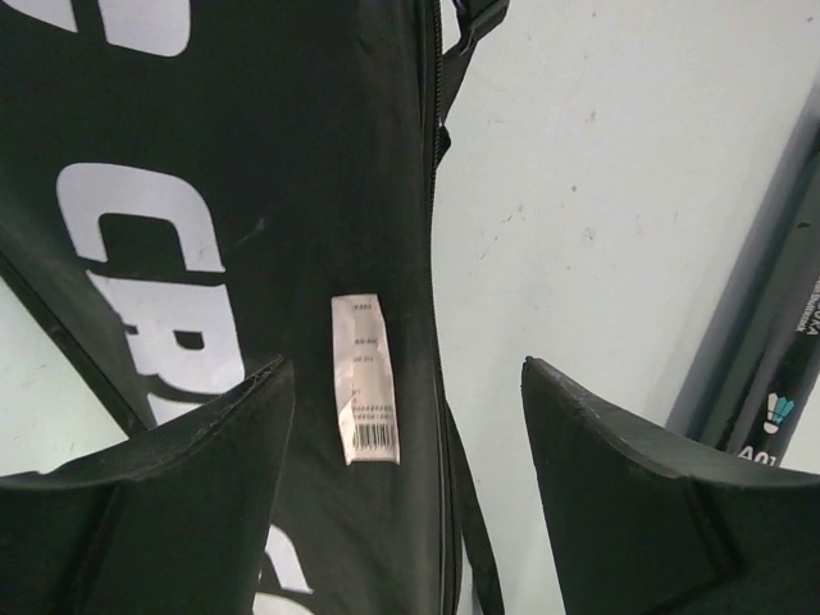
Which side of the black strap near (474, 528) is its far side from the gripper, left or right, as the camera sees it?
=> Right.
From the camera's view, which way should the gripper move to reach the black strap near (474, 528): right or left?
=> Right.
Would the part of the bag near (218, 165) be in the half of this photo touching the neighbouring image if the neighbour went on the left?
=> Yes.
